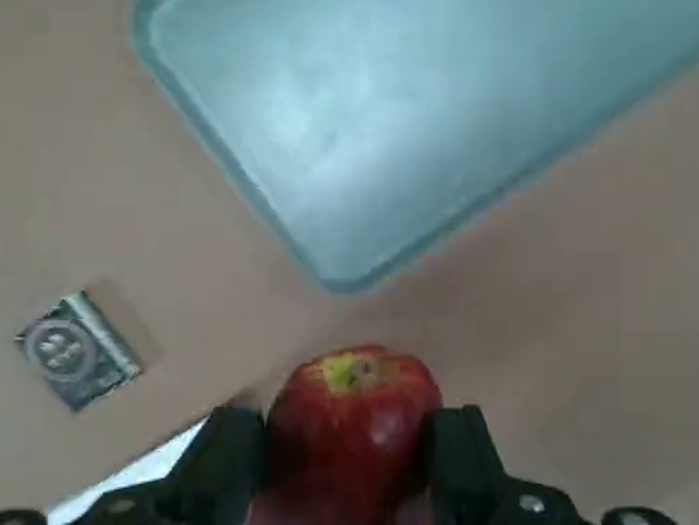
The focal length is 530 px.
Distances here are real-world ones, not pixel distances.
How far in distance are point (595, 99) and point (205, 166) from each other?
276mm

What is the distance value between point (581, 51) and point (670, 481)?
0.334 m

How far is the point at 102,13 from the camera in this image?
0.367 m

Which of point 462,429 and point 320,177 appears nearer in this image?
point 462,429

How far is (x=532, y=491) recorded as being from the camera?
0.099 m

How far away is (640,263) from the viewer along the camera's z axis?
1.219ft

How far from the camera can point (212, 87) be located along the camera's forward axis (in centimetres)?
37.2

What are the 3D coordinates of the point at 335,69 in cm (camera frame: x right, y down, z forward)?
(-0.9, -13.2, 36.3)

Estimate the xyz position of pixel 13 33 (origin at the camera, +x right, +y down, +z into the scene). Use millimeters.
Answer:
(-230, -157, 374)

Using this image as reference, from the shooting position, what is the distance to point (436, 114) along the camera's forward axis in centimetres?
36.4

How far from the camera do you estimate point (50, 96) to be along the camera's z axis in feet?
1.248

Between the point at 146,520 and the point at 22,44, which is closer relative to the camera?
the point at 146,520

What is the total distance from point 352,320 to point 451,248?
0.090 meters

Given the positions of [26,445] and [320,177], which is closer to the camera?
[320,177]

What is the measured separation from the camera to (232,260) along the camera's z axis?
394 mm

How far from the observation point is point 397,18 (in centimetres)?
35.4

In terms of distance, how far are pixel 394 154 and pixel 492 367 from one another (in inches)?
6.84

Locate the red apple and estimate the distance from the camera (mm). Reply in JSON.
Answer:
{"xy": [346, 433], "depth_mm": 125}
